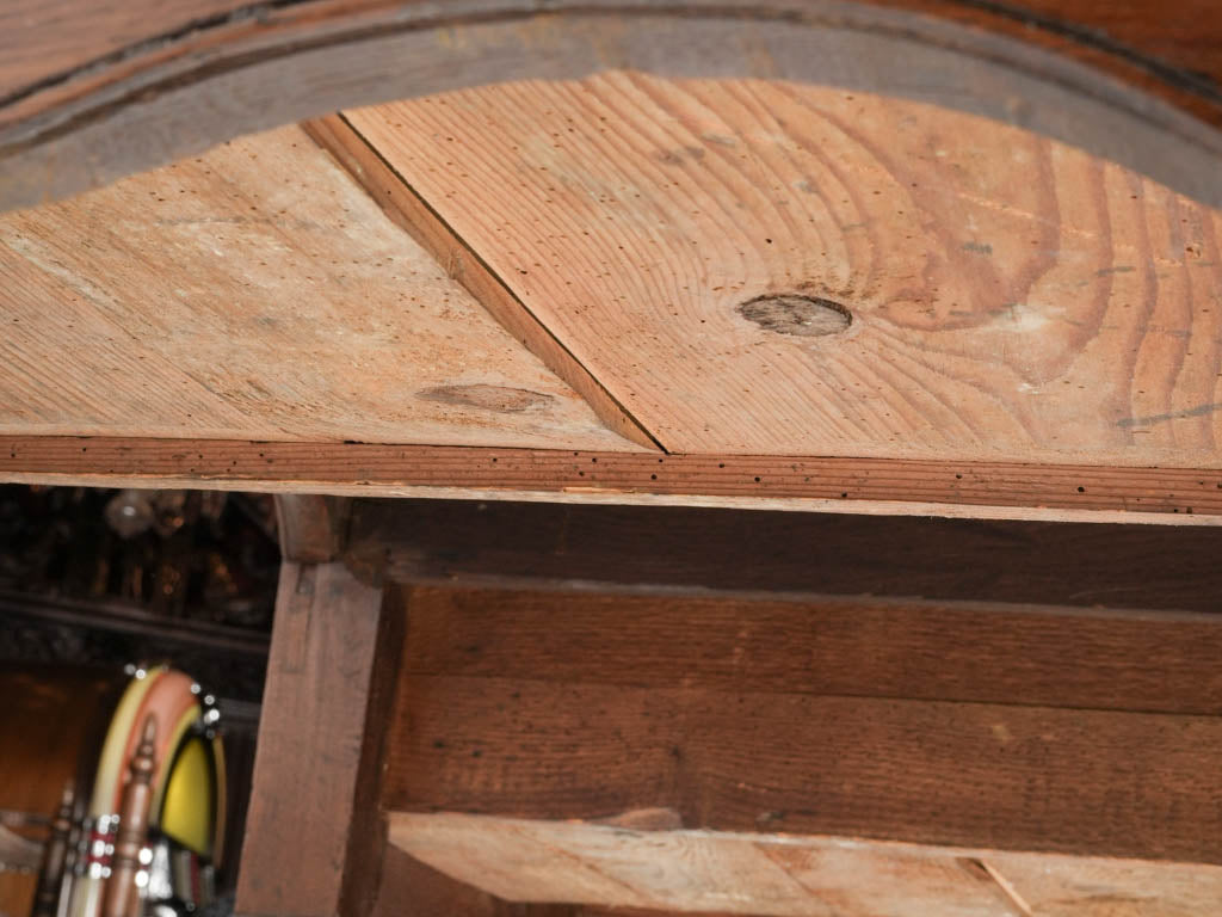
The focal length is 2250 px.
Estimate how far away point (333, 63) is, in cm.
62.3
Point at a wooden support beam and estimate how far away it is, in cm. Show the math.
Location: (312, 525)
Endpoints: (276, 527), (347, 525)
Size in the image = √((347 − 276)² + (527 − 525)²) = 71 px
Real size ≈ 4.0 cm
Distance = focal length × real size / size in the image = 2250 × 4.0 / 71 = 126.8 cm
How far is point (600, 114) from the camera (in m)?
0.699
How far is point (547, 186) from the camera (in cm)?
73.2
